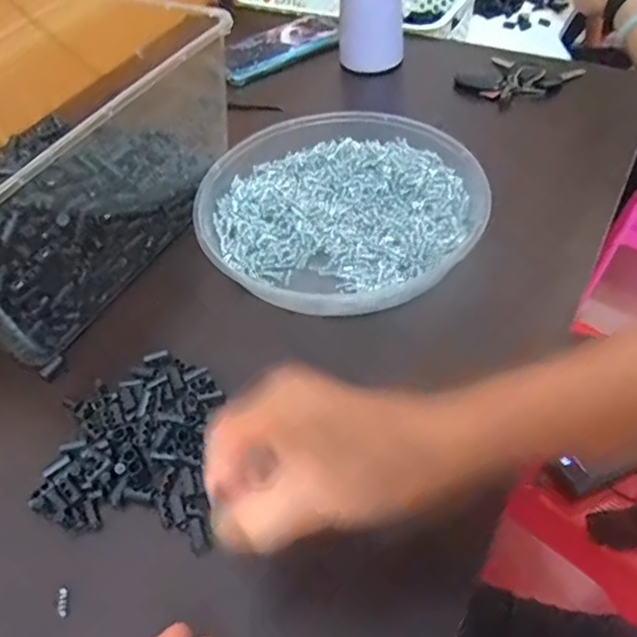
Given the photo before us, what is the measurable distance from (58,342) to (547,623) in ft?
1.416

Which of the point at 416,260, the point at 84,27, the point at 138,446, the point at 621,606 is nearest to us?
the point at 138,446

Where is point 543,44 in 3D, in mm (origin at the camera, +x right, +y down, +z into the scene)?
(357, -436, 936)

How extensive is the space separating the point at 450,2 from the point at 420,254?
0.626 m

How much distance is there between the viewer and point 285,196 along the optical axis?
0.527m

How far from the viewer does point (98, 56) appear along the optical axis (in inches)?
27.47

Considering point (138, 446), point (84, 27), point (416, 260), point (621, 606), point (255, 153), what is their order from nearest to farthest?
point (138, 446) → point (416, 260) → point (255, 153) → point (621, 606) → point (84, 27)

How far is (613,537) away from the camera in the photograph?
0.594 meters

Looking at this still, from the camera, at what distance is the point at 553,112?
2.078 ft

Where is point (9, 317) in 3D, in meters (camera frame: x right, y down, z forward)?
(-0.204, -0.001, 0.389)

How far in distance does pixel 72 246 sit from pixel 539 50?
0.833 m

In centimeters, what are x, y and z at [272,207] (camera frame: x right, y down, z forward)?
(-4.0, -9.8, 51.9)

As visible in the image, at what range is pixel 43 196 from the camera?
39.2 centimetres

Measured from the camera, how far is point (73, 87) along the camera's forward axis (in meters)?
0.692

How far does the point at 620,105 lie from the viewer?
0.642 metres

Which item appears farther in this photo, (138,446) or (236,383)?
(236,383)

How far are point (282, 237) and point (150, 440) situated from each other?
20.4cm

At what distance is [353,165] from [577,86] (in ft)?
0.948

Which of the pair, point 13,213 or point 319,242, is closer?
point 13,213

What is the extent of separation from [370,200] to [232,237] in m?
0.125

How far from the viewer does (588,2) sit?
2.872 ft

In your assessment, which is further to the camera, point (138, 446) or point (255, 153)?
point (255, 153)

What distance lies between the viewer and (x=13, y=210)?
0.382 m
